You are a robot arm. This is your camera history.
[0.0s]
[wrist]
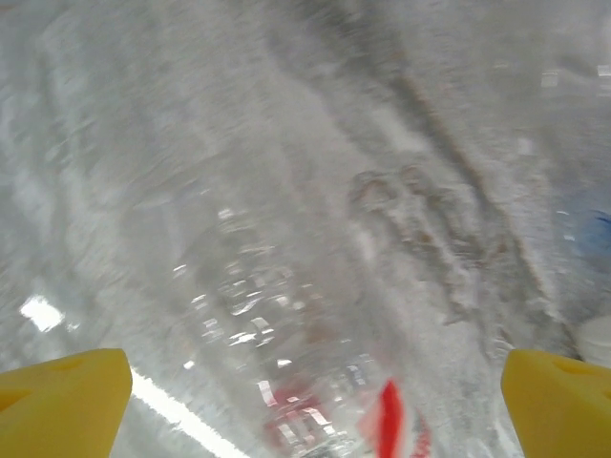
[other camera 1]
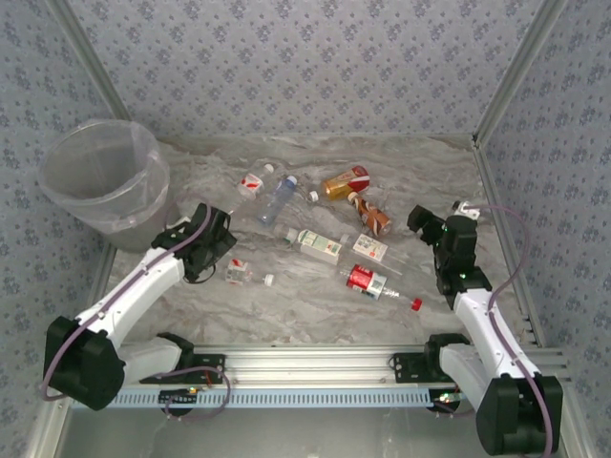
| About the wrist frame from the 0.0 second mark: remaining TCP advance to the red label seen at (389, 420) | 42 mm |
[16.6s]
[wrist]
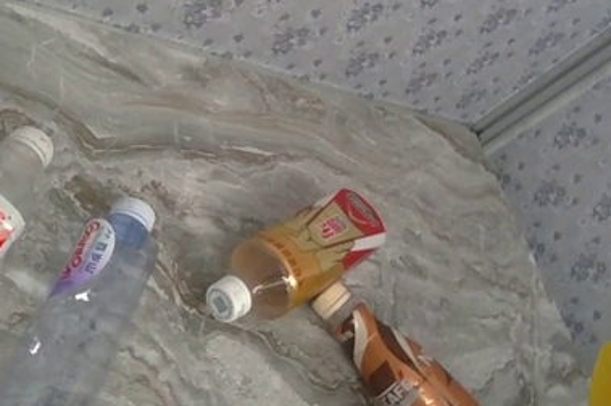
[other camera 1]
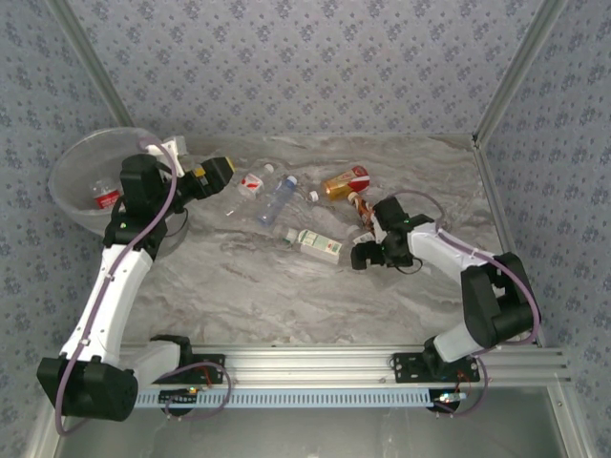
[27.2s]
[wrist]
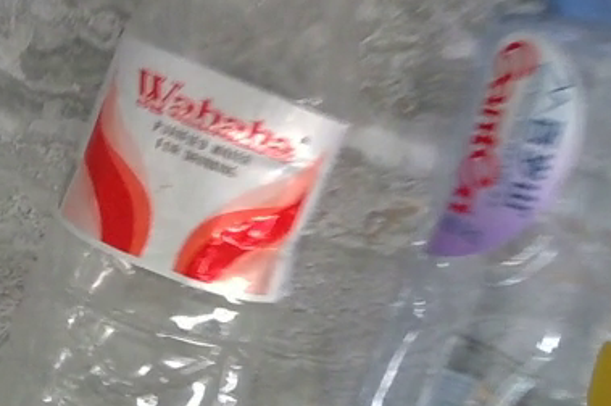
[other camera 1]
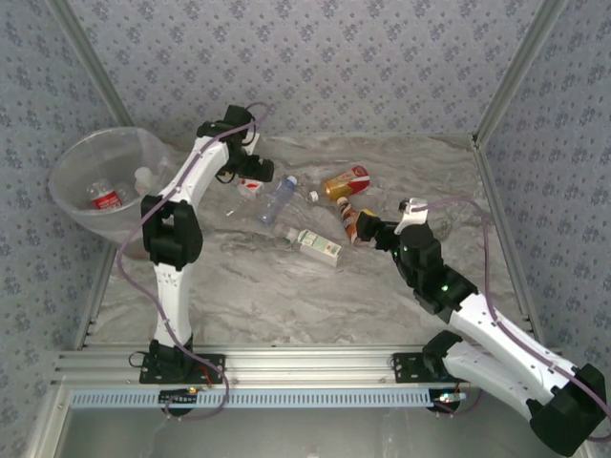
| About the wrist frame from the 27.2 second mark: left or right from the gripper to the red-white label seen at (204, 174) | left |
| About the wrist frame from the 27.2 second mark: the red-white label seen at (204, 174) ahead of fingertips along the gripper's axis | 57 mm |
